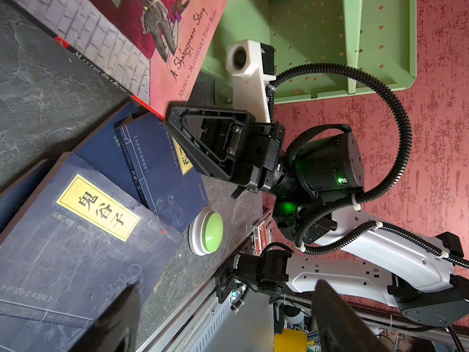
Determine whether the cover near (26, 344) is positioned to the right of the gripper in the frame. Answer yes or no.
no
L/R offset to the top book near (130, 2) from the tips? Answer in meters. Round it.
left: 0.07
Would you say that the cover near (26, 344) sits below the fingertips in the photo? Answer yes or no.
yes
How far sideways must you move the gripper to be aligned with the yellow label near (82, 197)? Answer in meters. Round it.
left: 0.14
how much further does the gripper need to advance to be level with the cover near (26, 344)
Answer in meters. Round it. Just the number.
0.06
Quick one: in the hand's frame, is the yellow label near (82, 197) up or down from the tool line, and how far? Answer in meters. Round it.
down: 0.06
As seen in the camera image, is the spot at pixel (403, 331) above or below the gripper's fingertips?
below
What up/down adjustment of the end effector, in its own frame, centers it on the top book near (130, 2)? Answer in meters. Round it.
up: 0.10
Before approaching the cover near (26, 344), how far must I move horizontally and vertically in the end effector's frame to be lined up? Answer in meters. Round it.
left: 0.18, down: 0.15
